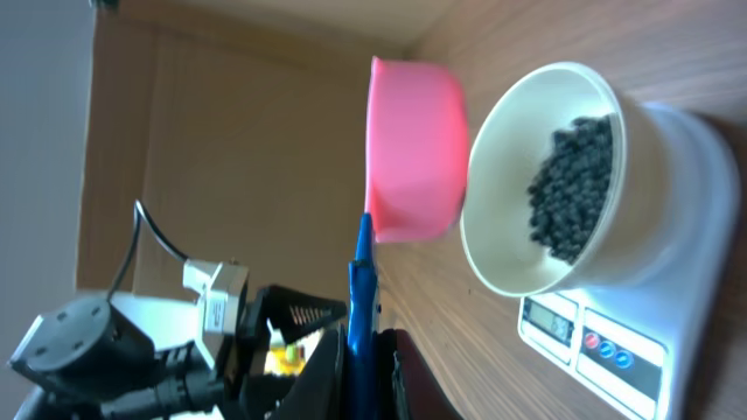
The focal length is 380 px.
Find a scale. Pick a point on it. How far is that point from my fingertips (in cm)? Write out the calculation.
Where the fingertips would meet: at (368, 348), depth: about 9.5 cm
Scale: at (619, 333), depth: about 26.8 cm
Forward = object depth - fingertip depth = 26.8 - 9.5 = 17.3 cm
Right of the fingertips: about 17.8 cm
Down from the fingertips: about 5.4 cm
Distance = sqrt(forward^2 + right^2 + down^2) = sqrt(17.3^2 + 17.8^2 + 5.4^2) = 25.4 cm
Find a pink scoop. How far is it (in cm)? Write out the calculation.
Pixel: (416, 132)
Edges: (415, 239), (418, 63)
Apparent size = sqrt((418 - 415)^2 + (239 - 63)^2) = 176 px
Physical size: about 6.6 cm
Depth = focal length * physical size / apparent size = 380 * 6.6 / 176 = 14.2 cm
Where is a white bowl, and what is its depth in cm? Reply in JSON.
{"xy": [564, 92], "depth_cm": 28.2}
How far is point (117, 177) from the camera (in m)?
0.90
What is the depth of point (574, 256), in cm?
29.0
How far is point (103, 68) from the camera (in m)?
0.88
